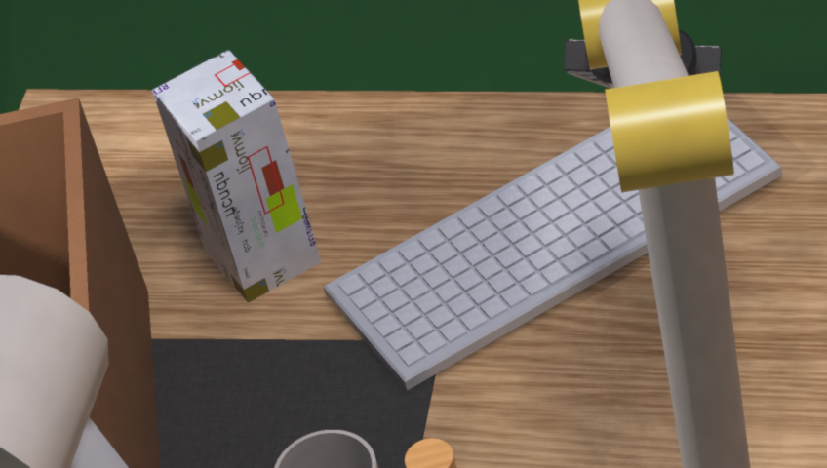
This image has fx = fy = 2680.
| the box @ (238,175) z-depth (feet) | 7 |
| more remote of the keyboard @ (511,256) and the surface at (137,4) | surface at (137,4) |
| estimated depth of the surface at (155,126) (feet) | 8 |
